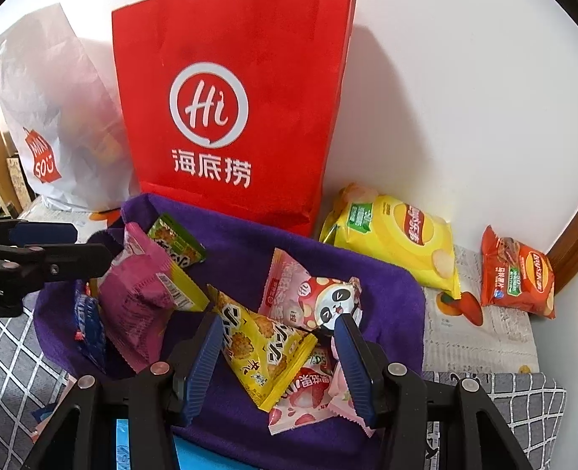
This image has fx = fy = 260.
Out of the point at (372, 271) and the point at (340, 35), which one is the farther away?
point at (372, 271)
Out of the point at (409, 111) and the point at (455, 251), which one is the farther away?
point at (455, 251)
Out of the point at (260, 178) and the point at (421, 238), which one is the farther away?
point at (421, 238)
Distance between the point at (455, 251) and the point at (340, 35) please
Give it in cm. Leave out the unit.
34.6
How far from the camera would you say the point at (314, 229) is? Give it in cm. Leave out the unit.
30.4
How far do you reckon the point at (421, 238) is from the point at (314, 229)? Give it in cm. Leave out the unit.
13.1
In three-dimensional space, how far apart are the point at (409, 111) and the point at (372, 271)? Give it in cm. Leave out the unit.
19.3
